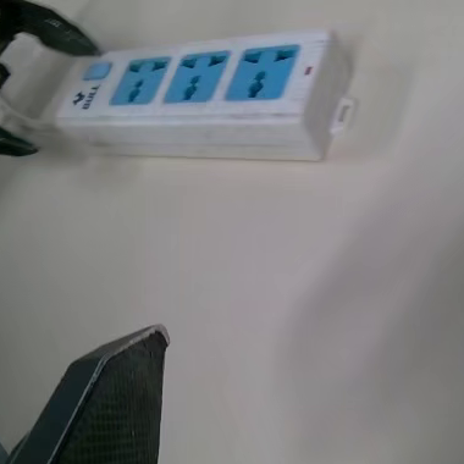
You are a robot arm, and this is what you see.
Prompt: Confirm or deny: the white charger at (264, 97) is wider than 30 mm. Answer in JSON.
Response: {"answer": true}

